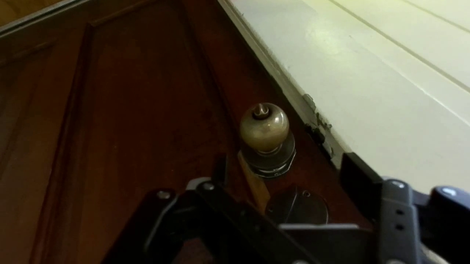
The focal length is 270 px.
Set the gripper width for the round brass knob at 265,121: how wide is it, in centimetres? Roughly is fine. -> Approximately 5 cm.
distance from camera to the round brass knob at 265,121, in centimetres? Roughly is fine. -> I'd say 28 cm.
